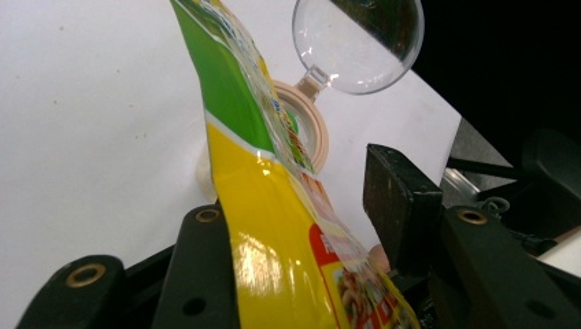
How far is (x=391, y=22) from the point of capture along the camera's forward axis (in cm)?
17.4

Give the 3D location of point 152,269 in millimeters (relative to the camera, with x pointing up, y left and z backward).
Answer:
(-26, 34, -73)

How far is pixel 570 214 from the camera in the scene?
1.083 feet

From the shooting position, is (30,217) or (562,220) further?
(562,220)

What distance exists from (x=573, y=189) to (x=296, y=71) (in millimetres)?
329

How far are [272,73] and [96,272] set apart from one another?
299mm

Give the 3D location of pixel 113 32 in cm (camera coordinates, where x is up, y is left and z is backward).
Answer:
(12.3, 16.5, -27.4)

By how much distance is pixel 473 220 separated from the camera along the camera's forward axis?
74 mm

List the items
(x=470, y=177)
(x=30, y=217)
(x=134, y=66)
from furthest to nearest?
1. (x=470, y=177)
2. (x=134, y=66)
3. (x=30, y=217)

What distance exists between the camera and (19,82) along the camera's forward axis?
0.229 metres

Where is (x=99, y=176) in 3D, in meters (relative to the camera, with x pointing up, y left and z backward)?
(-0.009, 0.147, -0.228)

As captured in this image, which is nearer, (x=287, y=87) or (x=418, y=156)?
(x=287, y=87)

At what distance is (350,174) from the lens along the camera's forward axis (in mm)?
325

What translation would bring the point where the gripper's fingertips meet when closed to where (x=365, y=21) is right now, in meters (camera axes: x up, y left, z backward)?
(0.090, -0.036, -0.071)

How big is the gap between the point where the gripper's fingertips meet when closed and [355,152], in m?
0.237

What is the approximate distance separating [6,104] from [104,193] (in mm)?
97

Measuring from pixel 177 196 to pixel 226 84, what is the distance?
0.615ft

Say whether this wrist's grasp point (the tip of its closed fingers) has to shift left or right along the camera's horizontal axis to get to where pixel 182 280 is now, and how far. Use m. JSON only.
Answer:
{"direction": "left", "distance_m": 0.031}

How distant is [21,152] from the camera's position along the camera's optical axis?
213 millimetres

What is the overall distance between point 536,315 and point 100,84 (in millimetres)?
303

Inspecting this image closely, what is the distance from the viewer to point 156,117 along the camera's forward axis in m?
0.262

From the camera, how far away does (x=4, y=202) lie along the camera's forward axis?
0.655 feet

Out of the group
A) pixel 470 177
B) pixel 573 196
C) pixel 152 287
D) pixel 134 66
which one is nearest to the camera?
pixel 152 287

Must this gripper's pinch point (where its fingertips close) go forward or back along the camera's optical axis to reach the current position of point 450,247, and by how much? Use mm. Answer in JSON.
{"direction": "back", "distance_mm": 41}

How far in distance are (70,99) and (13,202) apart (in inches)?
3.46

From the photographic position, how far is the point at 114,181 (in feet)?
0.757

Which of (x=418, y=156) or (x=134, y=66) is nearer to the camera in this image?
(x=134, y=66)
